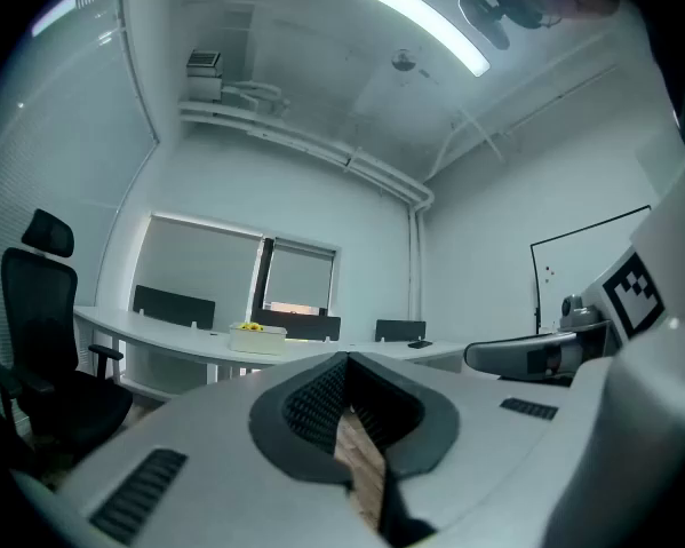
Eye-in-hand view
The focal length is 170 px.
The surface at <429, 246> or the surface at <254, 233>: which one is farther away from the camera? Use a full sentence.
Measured from the camera, the farther of the surface at <429, 246> and the surface at <254, 233> is the surface at <429, 246>.
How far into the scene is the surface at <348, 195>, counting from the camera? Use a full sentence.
The range from the camera to the surface at <348, 195> is 206 cm.
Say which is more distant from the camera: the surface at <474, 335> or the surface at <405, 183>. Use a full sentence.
Of the surface at <474, 335> and the surface at <405, 183>, the camera is farther from the surface at <405, 183>.
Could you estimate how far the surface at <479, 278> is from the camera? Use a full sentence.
Measured from the camera, the surface at <479, 278> is 167 cm away.
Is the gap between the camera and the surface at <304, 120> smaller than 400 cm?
yep
